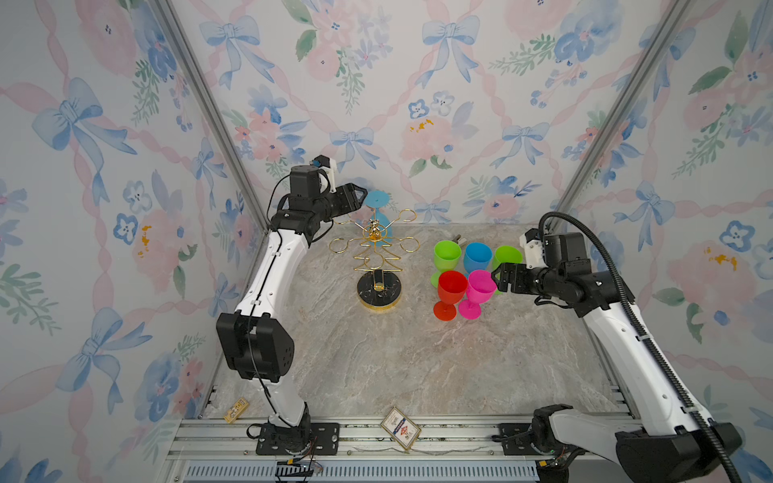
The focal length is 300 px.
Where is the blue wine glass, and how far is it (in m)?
(477, 256), 0.930 m
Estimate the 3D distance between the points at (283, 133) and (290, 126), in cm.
3.2
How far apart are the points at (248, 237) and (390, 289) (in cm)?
59.9
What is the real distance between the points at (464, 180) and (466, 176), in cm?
1.8
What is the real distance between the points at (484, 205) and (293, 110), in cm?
76.9
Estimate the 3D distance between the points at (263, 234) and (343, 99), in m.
0.667
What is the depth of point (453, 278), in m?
0.873
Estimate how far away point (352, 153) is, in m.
1.021
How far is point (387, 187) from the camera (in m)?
1.137
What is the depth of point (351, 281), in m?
1.063
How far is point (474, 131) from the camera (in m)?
0.965
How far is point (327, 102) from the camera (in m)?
0.896
